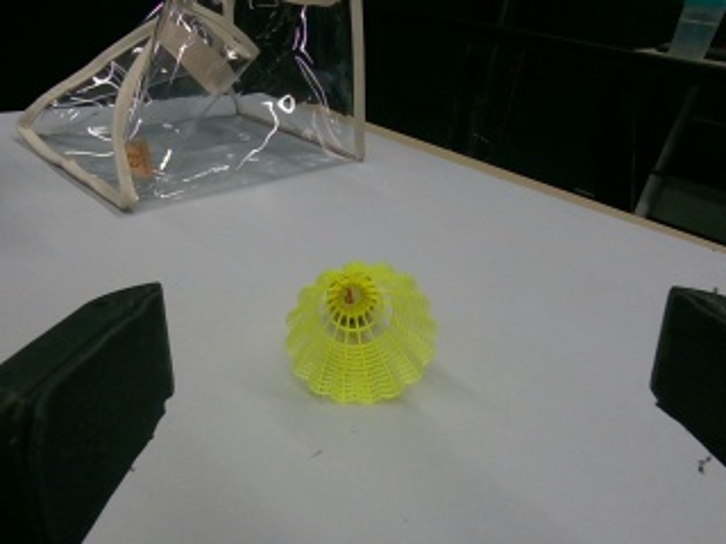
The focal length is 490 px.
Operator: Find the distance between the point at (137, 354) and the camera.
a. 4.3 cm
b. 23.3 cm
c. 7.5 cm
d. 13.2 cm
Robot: c
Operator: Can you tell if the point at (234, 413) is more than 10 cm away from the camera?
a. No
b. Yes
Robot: b
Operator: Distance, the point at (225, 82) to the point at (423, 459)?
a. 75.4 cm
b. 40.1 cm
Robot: b
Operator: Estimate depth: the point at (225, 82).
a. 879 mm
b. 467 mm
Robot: b
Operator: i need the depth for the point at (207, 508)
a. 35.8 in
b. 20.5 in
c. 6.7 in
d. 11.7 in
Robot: c
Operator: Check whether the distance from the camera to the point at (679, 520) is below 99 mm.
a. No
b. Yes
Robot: a
